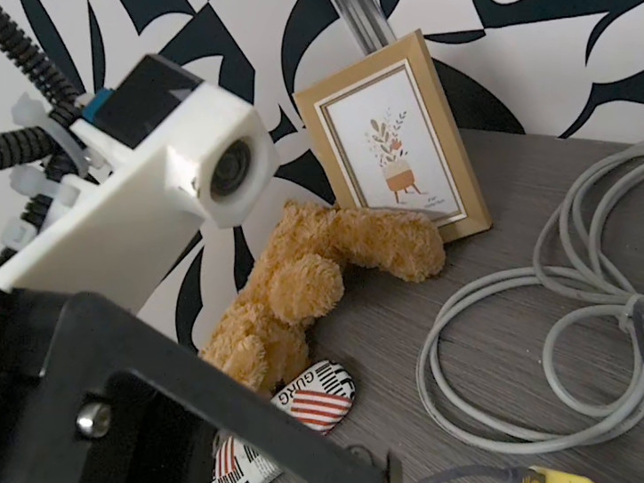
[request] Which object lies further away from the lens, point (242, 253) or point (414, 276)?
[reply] Point (242, 253)
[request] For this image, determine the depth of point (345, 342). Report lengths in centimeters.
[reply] 61 centimetres
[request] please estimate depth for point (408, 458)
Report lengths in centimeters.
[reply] 48 centimetres
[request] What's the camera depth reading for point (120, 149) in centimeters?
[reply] 17 centimetres
